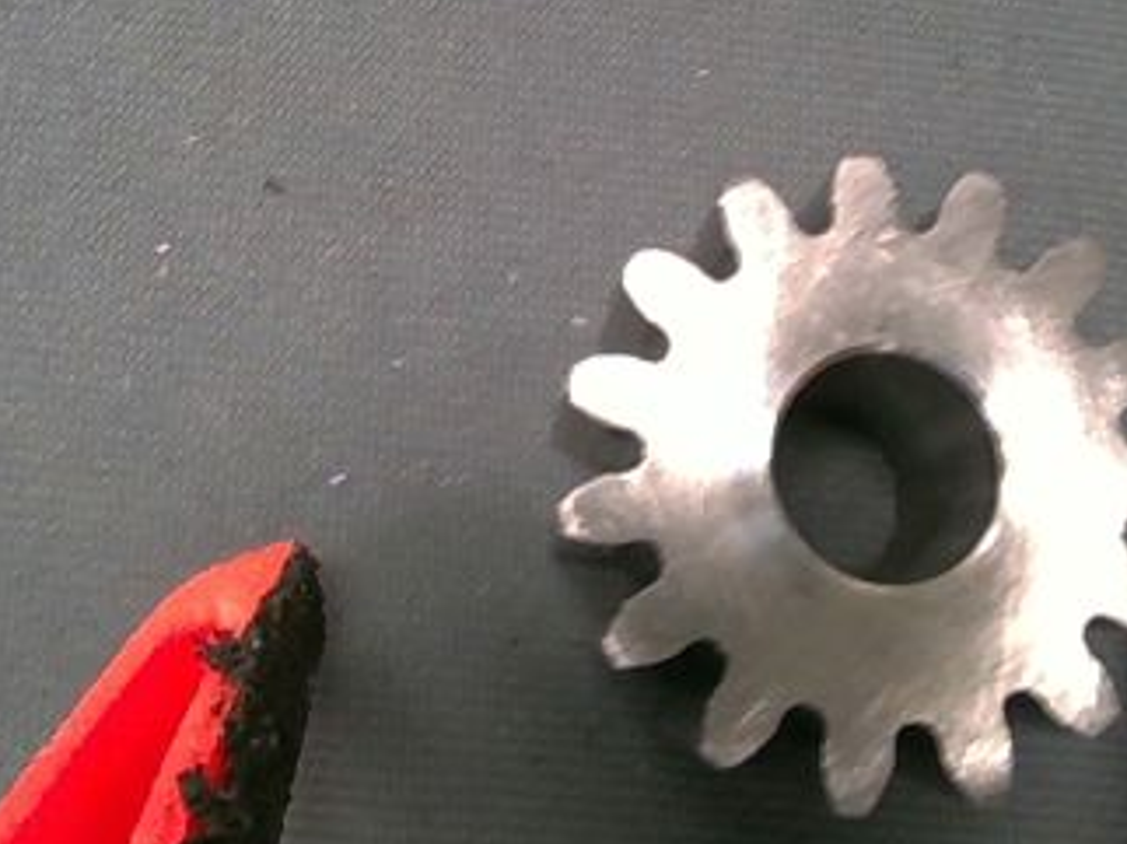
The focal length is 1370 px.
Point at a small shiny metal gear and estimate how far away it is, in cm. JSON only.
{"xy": [887, 656], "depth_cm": 8.5}
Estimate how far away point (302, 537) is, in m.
0.105
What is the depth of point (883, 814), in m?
0.102
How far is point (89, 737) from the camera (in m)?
0.077
